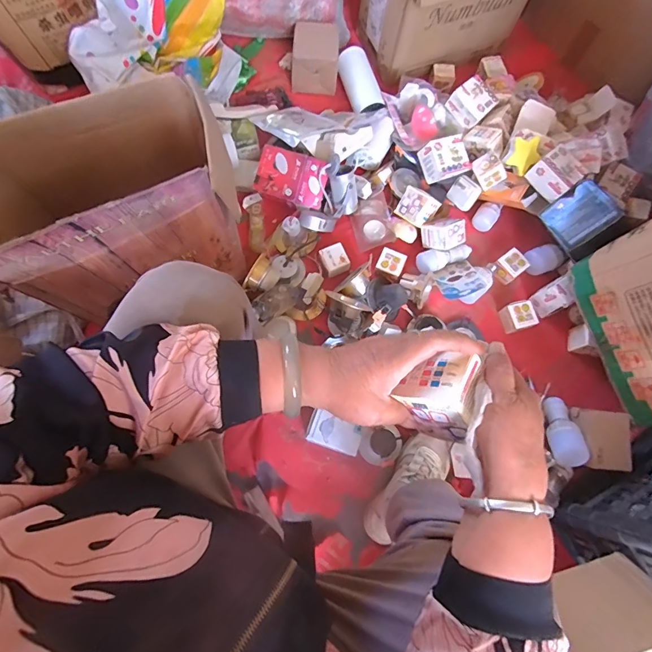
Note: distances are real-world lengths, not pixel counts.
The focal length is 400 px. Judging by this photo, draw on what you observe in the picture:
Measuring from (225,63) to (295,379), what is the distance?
0.931 meters

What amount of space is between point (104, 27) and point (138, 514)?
1.047 metres

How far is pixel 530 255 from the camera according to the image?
89.9 cm

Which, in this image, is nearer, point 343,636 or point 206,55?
point 343,636

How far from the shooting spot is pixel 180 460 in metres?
0.410

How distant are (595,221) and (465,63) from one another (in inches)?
23.58

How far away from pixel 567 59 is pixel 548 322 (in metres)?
0.777

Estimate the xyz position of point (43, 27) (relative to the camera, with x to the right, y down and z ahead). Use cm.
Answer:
(-60.7, -64.0, 85.9)

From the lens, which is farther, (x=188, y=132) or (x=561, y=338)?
(x=561, y=338)

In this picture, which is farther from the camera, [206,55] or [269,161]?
[206,55]

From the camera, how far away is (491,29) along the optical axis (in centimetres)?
101.0

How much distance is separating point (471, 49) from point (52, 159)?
3.348ft

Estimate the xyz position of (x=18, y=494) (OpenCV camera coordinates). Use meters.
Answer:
(-0.155, 0.085, 0.202)

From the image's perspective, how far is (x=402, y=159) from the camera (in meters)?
0.930

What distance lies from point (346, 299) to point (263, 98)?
1.827ft

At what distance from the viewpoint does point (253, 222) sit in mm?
912

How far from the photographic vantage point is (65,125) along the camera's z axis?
59.6cm

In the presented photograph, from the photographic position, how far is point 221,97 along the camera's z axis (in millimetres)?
967

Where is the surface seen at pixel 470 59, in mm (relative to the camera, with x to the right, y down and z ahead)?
(387, -712, 1067)

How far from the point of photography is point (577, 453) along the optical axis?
2.377ft

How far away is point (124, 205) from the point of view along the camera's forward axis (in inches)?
17.30

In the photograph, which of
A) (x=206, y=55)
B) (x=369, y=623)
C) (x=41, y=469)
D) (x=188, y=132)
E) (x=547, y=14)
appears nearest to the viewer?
(x=41, y=469)

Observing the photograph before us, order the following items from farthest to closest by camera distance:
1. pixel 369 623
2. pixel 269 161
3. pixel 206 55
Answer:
1. pixel 206 55
2. pixel 269 161
3. pixel 369 623
